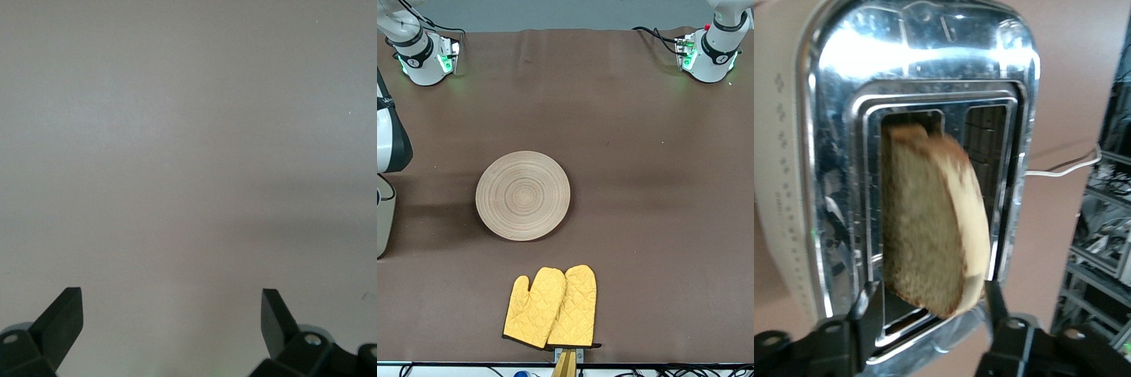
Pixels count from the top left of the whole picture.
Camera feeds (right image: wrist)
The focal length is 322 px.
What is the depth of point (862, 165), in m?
0.146
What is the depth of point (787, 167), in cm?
15.4
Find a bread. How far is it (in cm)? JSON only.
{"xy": [927, 228], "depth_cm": 16.2}
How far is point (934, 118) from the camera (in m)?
0.168
